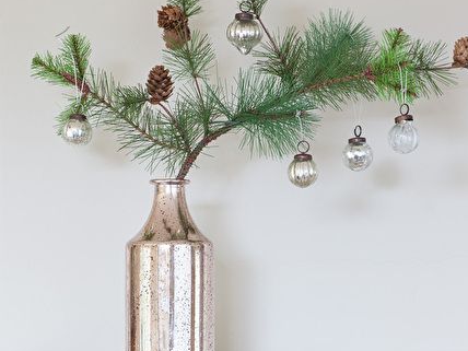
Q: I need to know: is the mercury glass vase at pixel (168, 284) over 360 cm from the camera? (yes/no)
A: No.
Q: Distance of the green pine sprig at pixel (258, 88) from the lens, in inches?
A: Around 75.2 in.
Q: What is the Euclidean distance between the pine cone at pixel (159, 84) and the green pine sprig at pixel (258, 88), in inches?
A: Roughly 5.8 in in a straight line.
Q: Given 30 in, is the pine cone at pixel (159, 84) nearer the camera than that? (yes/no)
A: No.
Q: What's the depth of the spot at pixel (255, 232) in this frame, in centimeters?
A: 195.4 cm.
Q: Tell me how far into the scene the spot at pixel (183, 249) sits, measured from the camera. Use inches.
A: Approximately 70.2 in.
